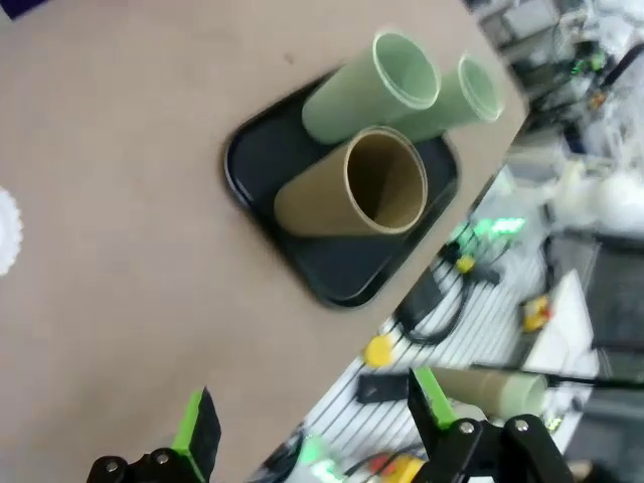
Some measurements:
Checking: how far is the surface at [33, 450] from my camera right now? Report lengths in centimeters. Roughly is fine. 25
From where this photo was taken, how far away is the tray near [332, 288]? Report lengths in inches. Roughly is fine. 17
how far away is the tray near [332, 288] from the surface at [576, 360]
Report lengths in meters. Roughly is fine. 1.11
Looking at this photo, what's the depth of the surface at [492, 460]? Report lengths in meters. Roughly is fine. 0.09
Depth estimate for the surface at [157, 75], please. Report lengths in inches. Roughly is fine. 13
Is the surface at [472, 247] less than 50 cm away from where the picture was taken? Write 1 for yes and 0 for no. 0
